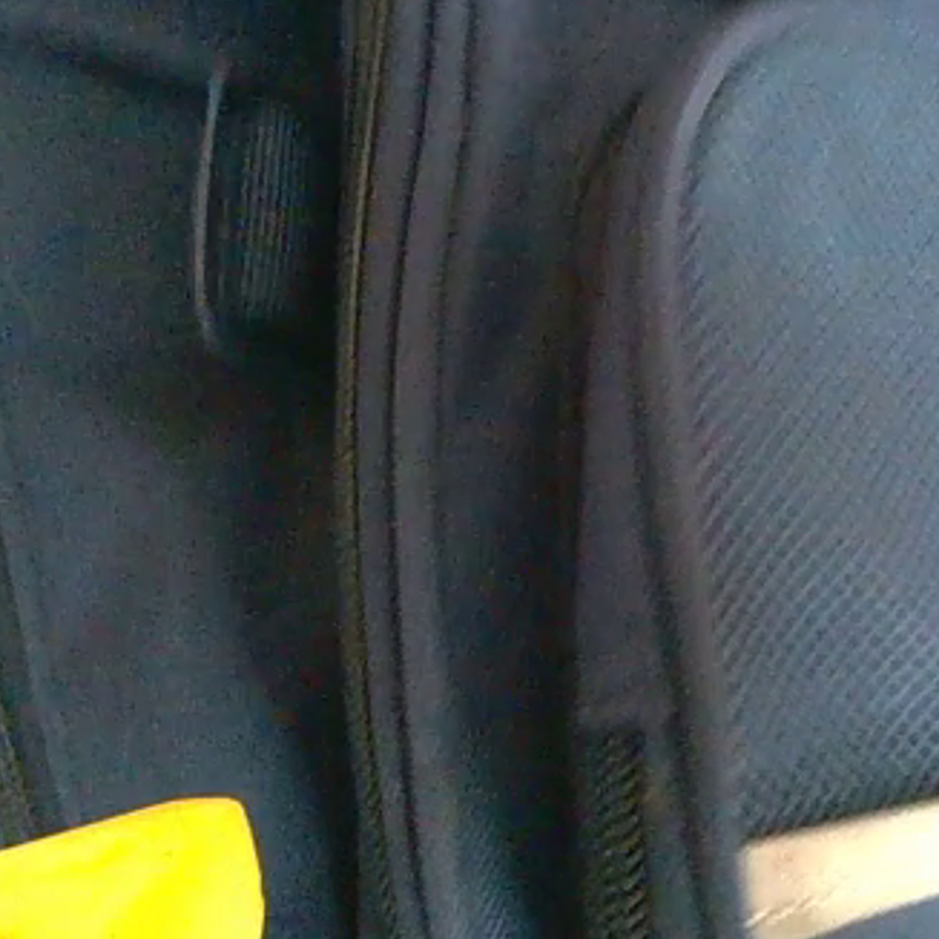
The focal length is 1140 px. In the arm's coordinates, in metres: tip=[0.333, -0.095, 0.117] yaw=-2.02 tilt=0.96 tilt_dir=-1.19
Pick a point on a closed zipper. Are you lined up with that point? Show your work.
Closed zipper: pixel (644, 897)
Spot straight below the gripper: (246, 783)
Offset right in the picture ≈ 0.019 m
Offset up in the picture ≈ -0.009 m
Picture right, in the arm's axes = (cos(yaw), sin(yaw)) = (cos(-2.02), sin(-2.02)) = (-0.434, -0.901)
Picture up, in the arm's axes = (-sin(yaw), cos(yaw)) = (0.901, -0.434)
Move = offset right × picture right + offset up × picture up = 0.019 × (-0.434, -0.901) + (-0.009) × (0.901, -0.434) = (-0.016, -0.013) m
Target = tip + move = (0.333, -0.095) + (-0.016, -0.013) = (0.317, -0.108) m
Distance to move = √((-0.016)² + (-0.013)²) = 0.021 m
Lined up (within 0.02 m)? 0.021 ≥ 0.02, so no
